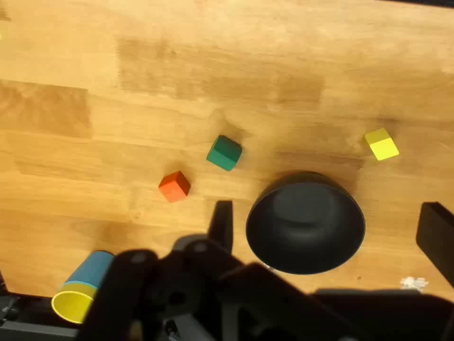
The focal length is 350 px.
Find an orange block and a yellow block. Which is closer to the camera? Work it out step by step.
Orange block: at (174, 186), depth ≈ 51.7 cm
Yellow block: at (382, 146), depth ≈ 46.2 cm
Comparison: 46.2 < 51.7
Answer: yellow block
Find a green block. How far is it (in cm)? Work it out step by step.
Pixel: (225, 152)
Opposite edges: (212, 146), (237, 160)
Size in pixels = √((237 − 212)² + (160 − 146)²) = 29 px
Real size ≈ 4.0 cm
Depth = focal length × real size ÷ size in pixels = 350 × 4.0 ÷ 29 = 48.3 cm
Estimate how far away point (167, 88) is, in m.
0.470
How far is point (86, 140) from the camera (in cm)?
51.8
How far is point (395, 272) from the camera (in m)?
0.618
